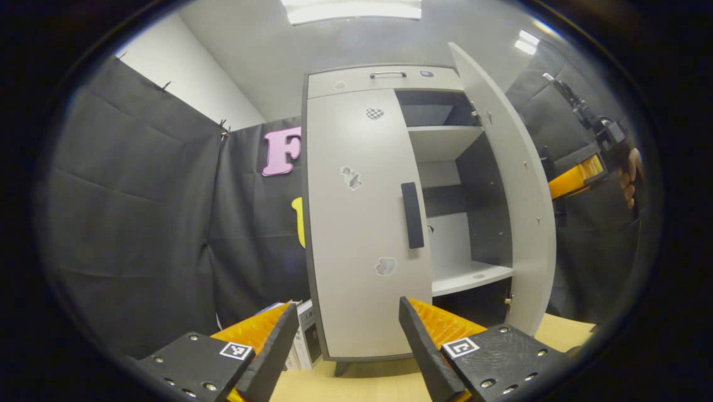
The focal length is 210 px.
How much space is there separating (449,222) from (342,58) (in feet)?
7.34

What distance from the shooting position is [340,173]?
0.50m

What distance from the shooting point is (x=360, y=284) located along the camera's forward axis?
43.9cm

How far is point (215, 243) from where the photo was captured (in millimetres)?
974

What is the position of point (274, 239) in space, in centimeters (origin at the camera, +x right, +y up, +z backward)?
(-45.2, -24.2, -103.1)

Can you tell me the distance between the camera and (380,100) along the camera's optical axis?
0.54 metres

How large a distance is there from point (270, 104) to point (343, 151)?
2.72m

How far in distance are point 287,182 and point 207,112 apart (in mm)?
1277

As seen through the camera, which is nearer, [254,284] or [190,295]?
[190,295]

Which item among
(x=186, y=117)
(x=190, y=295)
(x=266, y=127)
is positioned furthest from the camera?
(x=266, y=127)

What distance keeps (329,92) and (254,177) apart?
810 mm

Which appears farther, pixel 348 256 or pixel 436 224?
pixel 436 224

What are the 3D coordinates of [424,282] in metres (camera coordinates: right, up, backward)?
(0.165, -0.218, -0.425)

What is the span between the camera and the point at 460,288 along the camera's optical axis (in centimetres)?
43.4

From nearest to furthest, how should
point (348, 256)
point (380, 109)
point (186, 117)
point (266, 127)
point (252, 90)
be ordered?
1. point (348, 256)
2. point (380, 109)
3. point (186, 117)
4. point (266, 127)
5. point (252, 90)

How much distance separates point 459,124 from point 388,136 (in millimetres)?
377

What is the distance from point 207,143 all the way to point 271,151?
482 mm

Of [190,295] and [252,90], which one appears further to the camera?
[252,90]

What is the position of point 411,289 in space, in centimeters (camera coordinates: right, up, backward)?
(13.3, -23.6, -42.5)

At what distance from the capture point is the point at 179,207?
74.5 centimetres

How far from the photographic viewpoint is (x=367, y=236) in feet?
1.51

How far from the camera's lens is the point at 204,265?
2.727 ft

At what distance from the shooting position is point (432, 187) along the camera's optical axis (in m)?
0.79
